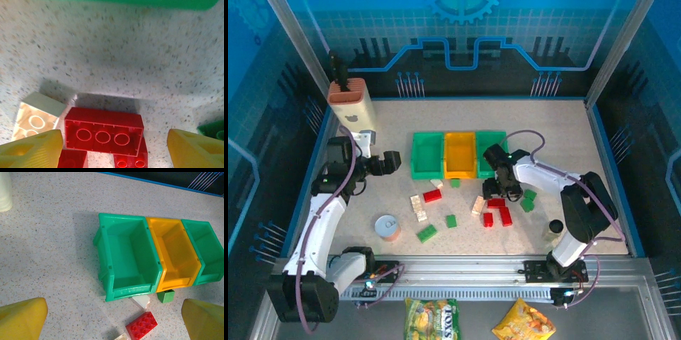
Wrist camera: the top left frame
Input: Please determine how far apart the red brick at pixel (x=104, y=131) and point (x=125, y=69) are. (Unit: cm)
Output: Approx. 5.4 cm
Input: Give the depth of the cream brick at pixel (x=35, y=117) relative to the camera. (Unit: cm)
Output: Approx. 11.1 cm
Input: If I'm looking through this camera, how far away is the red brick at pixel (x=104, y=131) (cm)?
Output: Approx. 11.4 cm
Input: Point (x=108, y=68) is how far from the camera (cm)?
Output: Approx. 11.4 cm
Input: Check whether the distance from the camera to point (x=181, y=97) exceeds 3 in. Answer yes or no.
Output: Yes
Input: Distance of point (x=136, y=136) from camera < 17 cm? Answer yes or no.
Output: Yes
